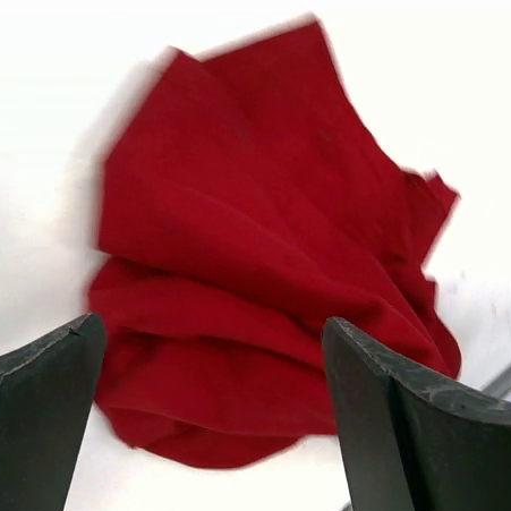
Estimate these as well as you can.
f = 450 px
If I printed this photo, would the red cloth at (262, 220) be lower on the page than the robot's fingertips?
no
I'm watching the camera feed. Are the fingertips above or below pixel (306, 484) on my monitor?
above
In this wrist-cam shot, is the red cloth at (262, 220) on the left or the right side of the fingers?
right
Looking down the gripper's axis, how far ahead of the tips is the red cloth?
9.6 centimeters
